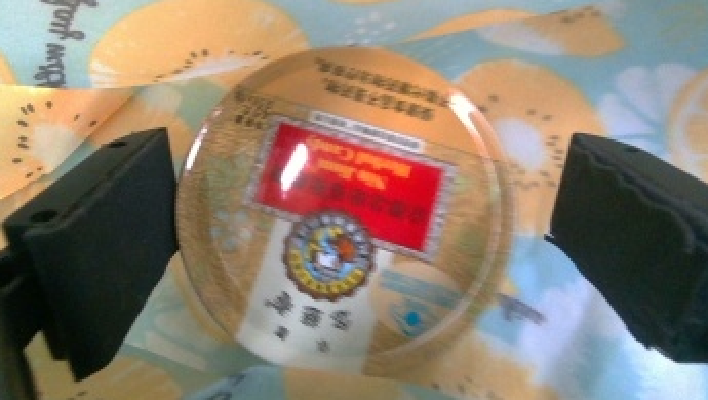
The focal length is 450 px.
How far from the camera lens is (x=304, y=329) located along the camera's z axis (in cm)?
8.8

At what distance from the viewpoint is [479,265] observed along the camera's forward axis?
9.0 cm

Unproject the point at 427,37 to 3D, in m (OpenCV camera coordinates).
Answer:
(0.020, -0.045, 0.123)

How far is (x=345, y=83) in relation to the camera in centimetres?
9.6

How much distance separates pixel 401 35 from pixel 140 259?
90 millimetres

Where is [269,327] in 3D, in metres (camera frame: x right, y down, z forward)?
(-0.017, 0.026, 0.089)

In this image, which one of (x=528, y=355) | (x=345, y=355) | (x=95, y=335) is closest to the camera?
(x=95, y=335)

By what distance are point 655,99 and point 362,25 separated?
82 millimetres

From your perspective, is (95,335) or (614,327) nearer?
(95,335)

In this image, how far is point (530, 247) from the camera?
113mm

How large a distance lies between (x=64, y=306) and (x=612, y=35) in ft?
0.473

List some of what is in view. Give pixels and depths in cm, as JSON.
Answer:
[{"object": "round tin", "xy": [347, 208], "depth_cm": 9.1}]

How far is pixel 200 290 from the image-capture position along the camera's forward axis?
91 mm

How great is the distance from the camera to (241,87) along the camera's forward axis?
9.7 cm

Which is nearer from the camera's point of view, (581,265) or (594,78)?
(581,265)

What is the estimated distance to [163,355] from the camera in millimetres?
102

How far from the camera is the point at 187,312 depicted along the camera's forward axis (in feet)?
0.341
